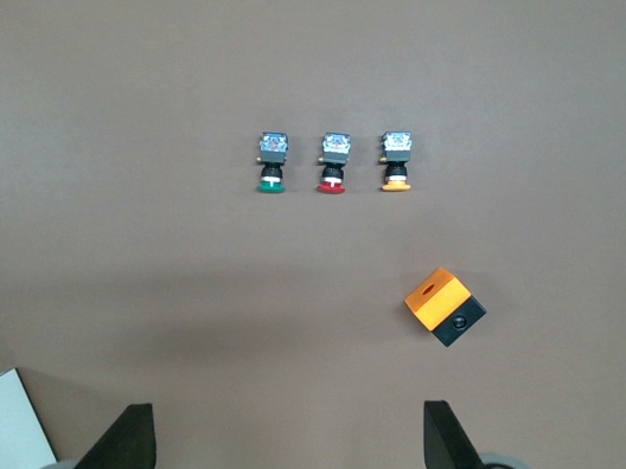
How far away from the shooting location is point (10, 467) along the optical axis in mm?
612

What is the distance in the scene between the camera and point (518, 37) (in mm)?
618

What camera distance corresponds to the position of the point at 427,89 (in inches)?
24.76

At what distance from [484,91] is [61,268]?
25.61 inches

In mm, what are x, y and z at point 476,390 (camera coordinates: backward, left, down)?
(-673, -243, 233)

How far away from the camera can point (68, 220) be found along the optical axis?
66.0cm

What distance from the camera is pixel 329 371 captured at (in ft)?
2.217

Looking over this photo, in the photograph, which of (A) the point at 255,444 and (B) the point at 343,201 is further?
(A) the point at 255,444

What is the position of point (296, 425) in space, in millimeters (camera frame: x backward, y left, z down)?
(-686, 24, 290)

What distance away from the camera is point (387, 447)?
68.7 cm

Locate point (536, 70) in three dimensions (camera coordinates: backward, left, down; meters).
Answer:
(-0.623, -0.306, -0.224)

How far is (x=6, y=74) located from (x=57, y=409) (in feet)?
1.612

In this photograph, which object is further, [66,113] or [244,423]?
[244,423]

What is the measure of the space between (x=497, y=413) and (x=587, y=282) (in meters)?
0.235

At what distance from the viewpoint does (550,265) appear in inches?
25.61

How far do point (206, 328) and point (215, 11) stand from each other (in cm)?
44.4

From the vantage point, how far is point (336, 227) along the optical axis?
0.653m

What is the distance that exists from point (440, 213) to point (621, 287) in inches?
11.32

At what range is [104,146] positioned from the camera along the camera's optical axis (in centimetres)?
64.8

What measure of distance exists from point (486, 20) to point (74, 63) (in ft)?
1.858
